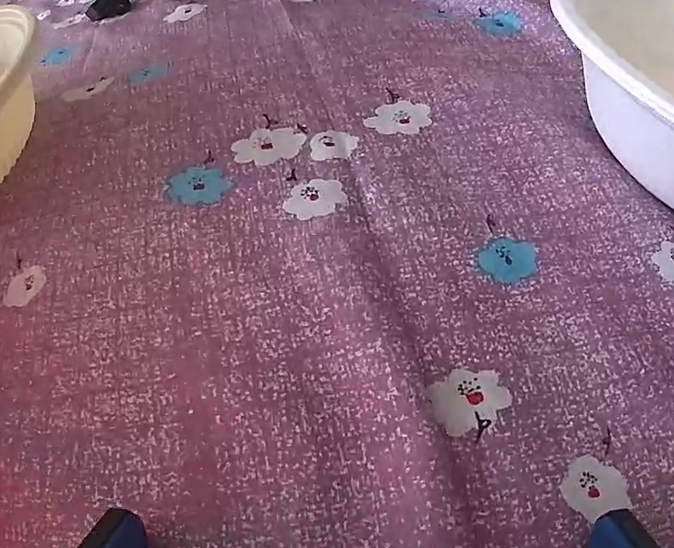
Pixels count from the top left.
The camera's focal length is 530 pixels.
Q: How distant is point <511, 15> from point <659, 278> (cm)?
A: ~17 cm
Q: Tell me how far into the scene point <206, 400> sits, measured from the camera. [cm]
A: ~13 cm
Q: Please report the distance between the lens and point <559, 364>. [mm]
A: ~127 mm
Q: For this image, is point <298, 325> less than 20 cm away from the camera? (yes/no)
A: yes
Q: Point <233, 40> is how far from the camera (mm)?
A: ~248 mm
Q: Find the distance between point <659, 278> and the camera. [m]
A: ~0.14 m
